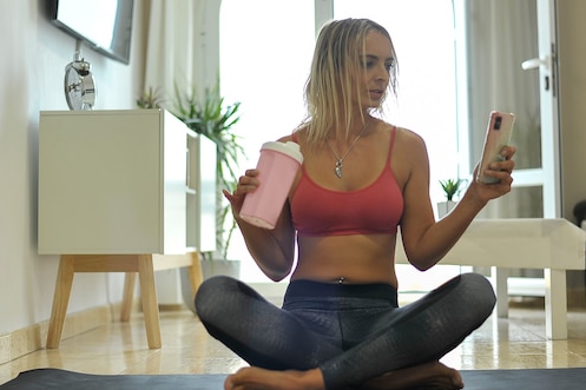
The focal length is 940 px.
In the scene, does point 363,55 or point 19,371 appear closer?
point 363,55

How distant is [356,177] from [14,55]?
1451 millimetres

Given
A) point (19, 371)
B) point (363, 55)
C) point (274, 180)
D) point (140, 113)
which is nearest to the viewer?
point (274, 180)

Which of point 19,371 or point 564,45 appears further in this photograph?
point 564,45

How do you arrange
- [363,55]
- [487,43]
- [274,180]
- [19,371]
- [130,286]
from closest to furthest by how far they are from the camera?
[274,180] → [363,55] → [19,371] → [130,286] → [487,43]

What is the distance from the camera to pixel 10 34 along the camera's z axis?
3.02m

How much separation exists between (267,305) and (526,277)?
2.91m

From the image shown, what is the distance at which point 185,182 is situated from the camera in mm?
3719

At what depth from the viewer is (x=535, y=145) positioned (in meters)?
4.65

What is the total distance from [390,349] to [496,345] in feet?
4.13

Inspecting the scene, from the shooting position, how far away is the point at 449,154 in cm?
543

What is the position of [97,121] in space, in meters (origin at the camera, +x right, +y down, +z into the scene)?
(-0.67, -0.25, 3.19)

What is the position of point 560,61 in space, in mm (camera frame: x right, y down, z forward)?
(1452, -723, 5099)

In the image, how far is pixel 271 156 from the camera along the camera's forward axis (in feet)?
5.92

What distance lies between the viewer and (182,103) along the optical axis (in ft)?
16.4

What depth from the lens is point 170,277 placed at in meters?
4.76

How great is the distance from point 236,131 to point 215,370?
2863mm

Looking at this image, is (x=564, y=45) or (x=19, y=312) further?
(x=564, y=45)

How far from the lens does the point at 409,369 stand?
1950 millimetres

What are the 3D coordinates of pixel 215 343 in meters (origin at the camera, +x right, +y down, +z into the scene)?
(-0.27, 0.51, 3.26)

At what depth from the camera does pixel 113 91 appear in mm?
4330

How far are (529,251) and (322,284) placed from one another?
4.72ft

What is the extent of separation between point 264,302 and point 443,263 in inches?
69.3
